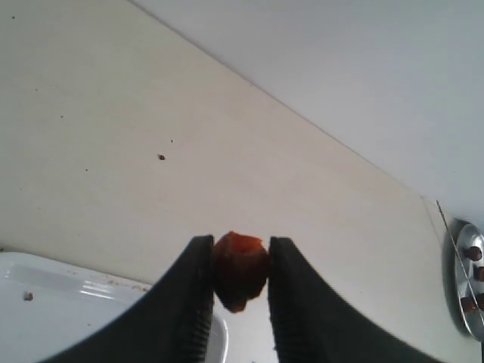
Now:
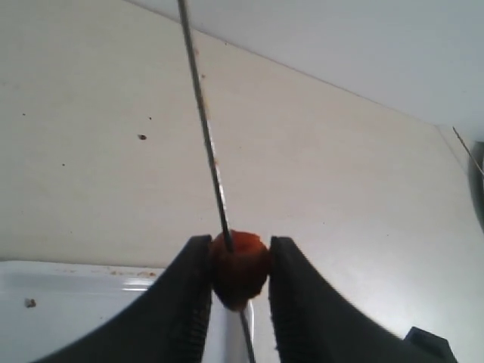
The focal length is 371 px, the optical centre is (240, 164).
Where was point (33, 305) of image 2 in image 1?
[30, 298]
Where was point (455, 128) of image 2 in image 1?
[439, 202]
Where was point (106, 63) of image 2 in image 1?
[143, 83]
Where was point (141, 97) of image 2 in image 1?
[168, 120]
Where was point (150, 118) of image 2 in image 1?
[171, 141]
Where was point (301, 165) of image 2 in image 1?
[296, 211]
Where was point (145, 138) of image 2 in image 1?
[164, 158]
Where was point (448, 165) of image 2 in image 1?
[427, 236]
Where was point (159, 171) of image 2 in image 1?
[170, 192]
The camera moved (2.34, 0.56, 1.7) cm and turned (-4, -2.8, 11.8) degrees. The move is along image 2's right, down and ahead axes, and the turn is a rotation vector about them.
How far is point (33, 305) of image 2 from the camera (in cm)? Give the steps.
In image 1: (30, 298)
Lens distortion: small
Corrected for the turn = (30, 298) rotated by (4, 2.8, -11.8) degrees = (85, 303)
Shift in x = 85 − 33 = 52 px
Pixels from centre = 85 − 240 = -155 px
Depth = (focal length × move right − pixels from centre × move ahead) ÷ shift = (371 × 2.34 − (-155) × 1.7) ÷ 52 = (868.14 − (-263.5)) ÷ 52 = 1131.64 ÷ 52 = 21.8 cm
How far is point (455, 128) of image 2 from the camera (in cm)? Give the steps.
In image 1: (439, 202)
Lens distortion: small
Corrected for the turn = (439, 202) rotated by (4, 2.8, -11.8) degrees = (464, 132)
Shift in x = 464 − 455 = 9 px, too small to triangulate
Estimated depth ≈ 59.8 cm
